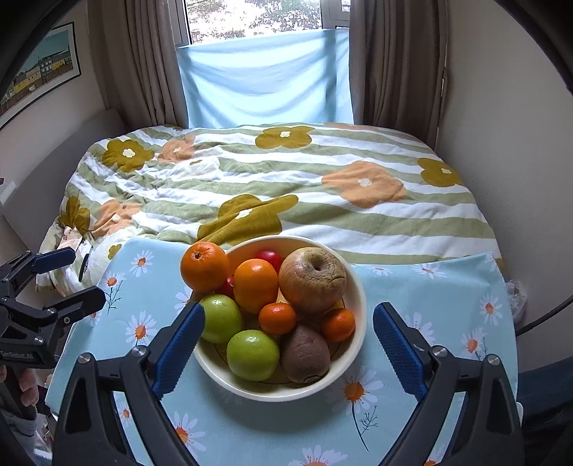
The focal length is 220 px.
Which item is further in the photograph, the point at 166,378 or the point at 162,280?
the point at 162,280

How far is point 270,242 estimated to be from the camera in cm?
28.7

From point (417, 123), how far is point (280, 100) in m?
0.871

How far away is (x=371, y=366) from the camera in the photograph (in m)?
0.204

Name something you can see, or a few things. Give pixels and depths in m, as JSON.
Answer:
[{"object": "cream bowl", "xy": [360, 315], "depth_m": 0.213}]

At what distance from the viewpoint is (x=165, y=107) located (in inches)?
43.13

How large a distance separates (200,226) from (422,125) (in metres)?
1.332

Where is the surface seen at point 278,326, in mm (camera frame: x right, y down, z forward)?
(-8, 77, 199)

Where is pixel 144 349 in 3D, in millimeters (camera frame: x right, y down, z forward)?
(-57, 42, 67)

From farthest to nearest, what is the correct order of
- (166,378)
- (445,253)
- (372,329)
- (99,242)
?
1. (99,242)
2. (445,253)
3. (372,329)
4. (166,378)

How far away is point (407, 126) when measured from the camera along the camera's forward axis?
1047 millimetres

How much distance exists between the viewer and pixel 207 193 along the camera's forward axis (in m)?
0.737

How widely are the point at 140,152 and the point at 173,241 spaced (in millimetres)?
760

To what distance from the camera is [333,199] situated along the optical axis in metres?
0.626

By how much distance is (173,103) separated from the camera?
1.110m

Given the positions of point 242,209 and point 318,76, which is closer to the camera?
point 242,209

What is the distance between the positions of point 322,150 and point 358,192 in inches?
11.94

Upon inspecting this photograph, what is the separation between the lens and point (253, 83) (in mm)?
1101
